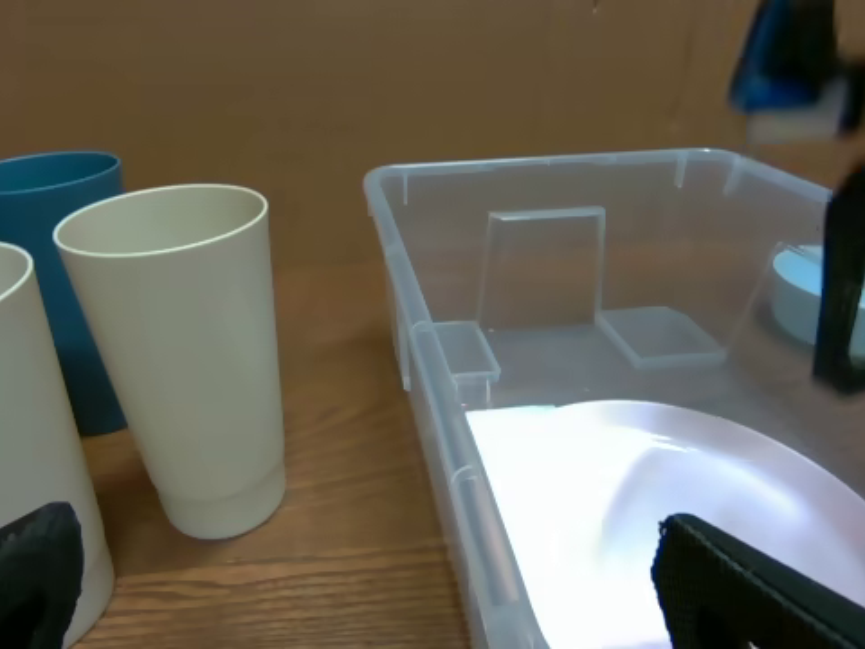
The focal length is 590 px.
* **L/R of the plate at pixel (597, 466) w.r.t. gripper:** right
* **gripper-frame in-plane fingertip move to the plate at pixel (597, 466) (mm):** right by 122, down by 136
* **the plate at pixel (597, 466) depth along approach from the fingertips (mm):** 182
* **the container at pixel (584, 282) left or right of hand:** right
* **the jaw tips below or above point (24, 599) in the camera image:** above
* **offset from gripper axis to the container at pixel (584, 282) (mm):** right by 169, down by 103
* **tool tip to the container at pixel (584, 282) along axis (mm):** 368
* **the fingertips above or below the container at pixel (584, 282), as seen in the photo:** below
